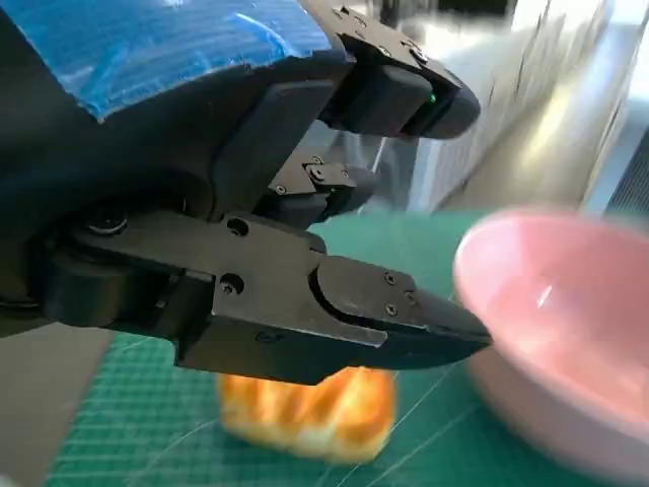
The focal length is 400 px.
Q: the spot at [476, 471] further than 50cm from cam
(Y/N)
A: N
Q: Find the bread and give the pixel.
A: [309, 411]
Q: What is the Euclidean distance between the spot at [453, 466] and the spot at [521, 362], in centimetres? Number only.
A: 9.2
